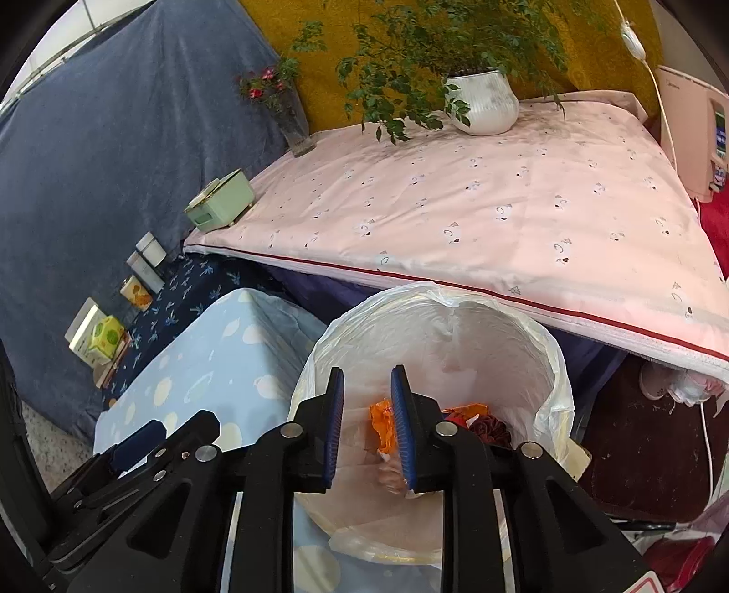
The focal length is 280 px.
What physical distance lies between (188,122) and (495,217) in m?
1.127

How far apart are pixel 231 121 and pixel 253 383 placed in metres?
1.084

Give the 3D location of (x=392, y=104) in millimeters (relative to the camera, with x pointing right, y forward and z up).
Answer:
(52, 454, 401)

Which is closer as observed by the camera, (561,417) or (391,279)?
(561,417)

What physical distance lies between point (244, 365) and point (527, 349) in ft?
1.101

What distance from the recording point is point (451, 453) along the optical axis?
6.9cm

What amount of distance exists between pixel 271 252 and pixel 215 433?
1.230 ft

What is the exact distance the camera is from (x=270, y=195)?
712 mm

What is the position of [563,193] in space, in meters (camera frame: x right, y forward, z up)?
(0.248, 0.270, 0.142)

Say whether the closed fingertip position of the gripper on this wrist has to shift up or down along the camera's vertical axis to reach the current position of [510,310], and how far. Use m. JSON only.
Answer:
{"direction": "up", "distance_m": 0.033}

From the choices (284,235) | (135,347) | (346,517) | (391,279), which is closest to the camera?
(346,517)

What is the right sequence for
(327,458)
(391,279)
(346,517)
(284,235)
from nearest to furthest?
(327,458) < (346,517) < (391,279) < (284,235)

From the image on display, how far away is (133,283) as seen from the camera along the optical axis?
0.773m

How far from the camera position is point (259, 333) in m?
0.397

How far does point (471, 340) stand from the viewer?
11.54 inches

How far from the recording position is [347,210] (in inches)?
17.01

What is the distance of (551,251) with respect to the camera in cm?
22.5

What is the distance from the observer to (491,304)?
0.773 ft

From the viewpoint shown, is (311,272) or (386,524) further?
(311,272)

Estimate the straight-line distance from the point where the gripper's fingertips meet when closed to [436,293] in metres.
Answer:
0.165

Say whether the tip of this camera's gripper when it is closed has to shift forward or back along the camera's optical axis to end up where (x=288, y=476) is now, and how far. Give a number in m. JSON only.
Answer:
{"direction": "back", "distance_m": 0.066}

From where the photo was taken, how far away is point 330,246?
37.2 cm

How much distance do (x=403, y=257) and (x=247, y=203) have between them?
0.598 metres

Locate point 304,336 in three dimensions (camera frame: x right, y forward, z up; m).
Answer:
(-0.132, 0.592, -0.064)

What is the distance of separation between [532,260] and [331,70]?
96.8cm

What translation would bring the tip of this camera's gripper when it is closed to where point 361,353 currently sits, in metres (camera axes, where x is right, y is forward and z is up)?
(-0.007, 0.186, -0.016)

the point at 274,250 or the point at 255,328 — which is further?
the point at 274,250
